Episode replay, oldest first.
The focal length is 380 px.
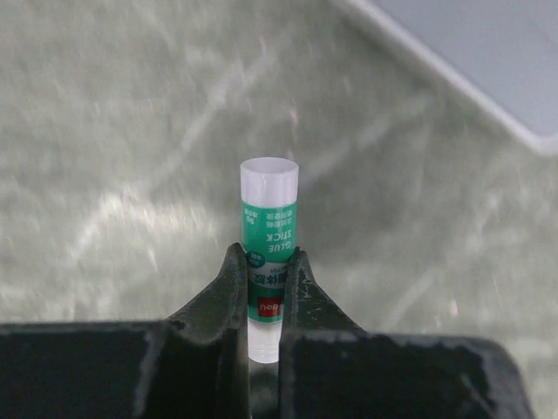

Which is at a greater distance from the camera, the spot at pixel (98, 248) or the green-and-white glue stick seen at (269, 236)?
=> The spot at pixel (98, 248).
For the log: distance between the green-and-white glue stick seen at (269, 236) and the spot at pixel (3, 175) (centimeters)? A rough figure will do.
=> Roughly 11 cm.
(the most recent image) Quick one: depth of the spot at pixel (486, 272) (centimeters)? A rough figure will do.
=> Roughly 17 cm.
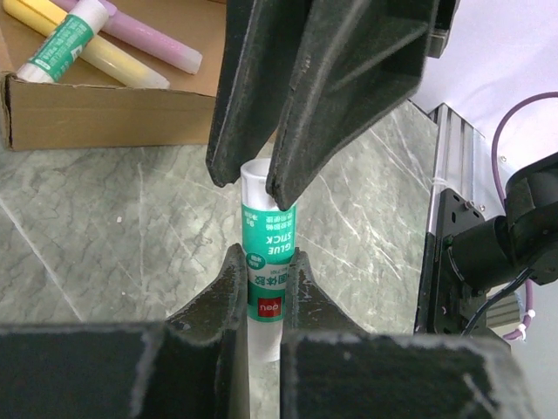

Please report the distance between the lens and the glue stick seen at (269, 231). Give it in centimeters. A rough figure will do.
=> Roughly 12 cm.
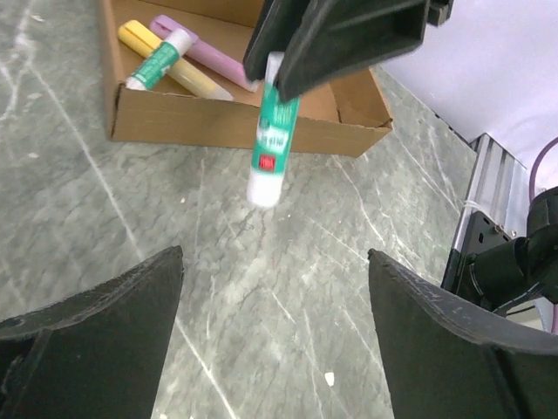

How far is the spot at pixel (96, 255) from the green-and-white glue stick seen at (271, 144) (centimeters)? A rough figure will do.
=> Roughly 15 cm.
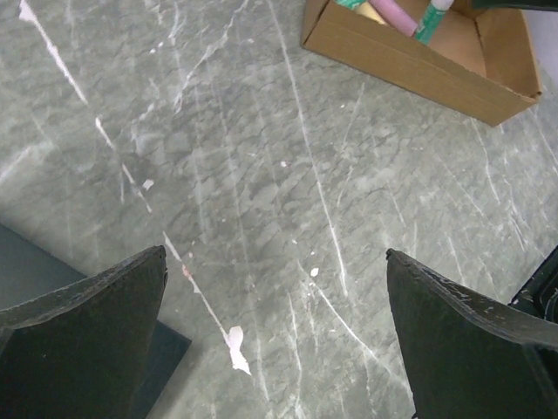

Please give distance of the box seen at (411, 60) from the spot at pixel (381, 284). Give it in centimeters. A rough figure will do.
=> Roughly 23 cm.
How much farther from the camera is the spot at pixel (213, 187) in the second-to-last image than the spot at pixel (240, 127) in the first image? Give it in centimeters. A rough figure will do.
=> 18 cm.
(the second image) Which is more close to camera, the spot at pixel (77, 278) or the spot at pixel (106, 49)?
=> The spot at pixel (77, 278).
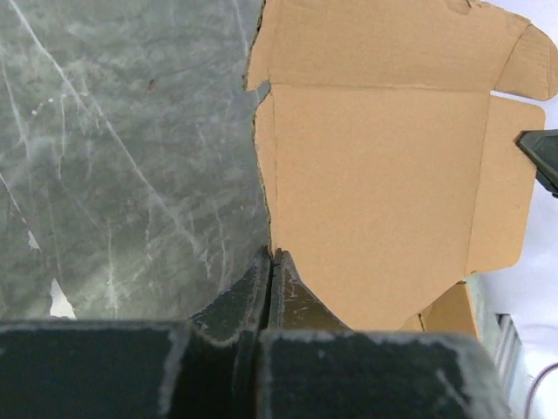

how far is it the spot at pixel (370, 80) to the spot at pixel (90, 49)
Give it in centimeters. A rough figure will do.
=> Roughly 19 cm.
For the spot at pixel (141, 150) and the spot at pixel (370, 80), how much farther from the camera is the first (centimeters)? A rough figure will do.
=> Roughly 6 cm.
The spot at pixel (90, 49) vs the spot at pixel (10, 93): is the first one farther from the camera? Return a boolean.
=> True
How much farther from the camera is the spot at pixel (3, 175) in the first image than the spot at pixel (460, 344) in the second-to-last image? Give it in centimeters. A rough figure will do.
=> 6 cm.
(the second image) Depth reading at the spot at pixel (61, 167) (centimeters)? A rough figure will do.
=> Roughly 24 cm.
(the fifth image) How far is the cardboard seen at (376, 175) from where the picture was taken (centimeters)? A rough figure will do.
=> Roughly 23 cm.
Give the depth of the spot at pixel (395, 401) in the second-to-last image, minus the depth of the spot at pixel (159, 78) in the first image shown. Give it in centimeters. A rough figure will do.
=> 15 cm.
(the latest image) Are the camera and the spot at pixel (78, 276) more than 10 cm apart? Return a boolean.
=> True
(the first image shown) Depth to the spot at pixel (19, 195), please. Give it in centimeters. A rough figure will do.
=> Roughly 15 cm.
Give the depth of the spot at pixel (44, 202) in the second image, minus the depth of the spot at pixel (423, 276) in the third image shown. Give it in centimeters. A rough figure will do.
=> -16 cm.
